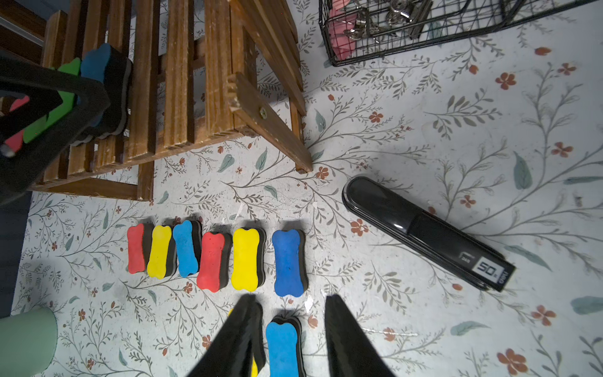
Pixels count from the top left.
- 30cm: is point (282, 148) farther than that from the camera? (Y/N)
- N
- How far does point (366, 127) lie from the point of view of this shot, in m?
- Its depth is about 0.262m.
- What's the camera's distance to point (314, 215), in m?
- It's about 0.267m away.
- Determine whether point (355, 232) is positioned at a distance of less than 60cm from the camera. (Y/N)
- Y
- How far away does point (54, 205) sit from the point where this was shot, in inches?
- 18.1in, roughly.
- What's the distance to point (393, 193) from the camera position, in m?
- Depth: 0.189m.
